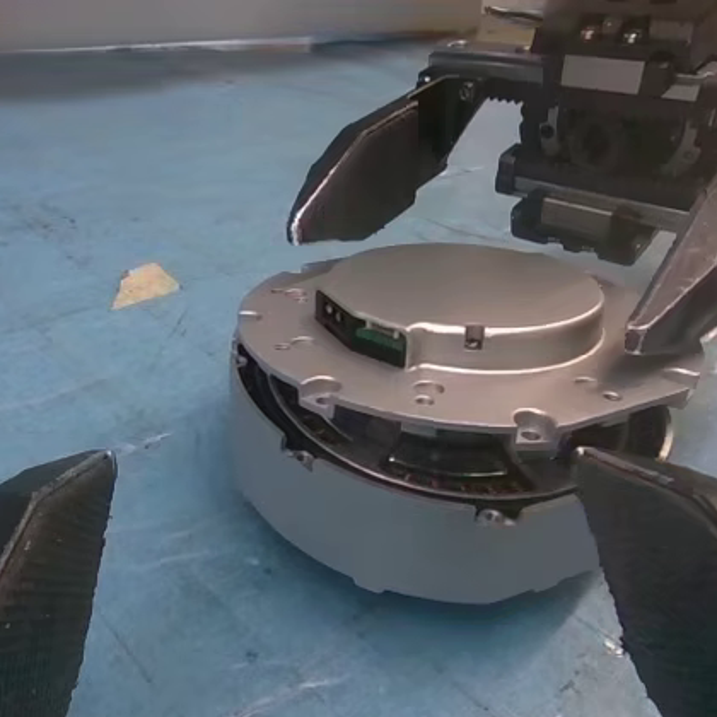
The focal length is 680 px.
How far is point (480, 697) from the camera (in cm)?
12.0
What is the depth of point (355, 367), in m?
0.127
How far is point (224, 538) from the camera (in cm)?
14.9
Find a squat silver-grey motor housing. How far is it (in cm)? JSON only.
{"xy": [419, 384], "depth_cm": 11.8}
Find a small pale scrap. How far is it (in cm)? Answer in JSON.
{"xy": [145, 282], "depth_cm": 25.0}
